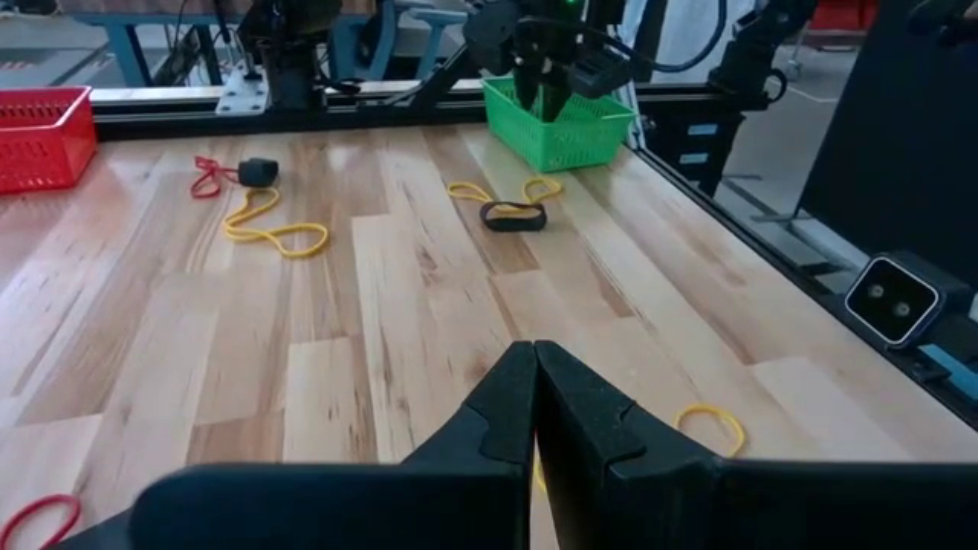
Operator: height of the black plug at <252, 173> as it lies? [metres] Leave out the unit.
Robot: 0.020
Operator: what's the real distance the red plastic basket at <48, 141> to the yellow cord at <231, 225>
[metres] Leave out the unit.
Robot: 0.165
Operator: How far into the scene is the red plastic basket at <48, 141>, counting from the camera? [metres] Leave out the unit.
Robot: 0.396
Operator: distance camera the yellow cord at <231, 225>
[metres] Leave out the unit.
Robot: 0.394
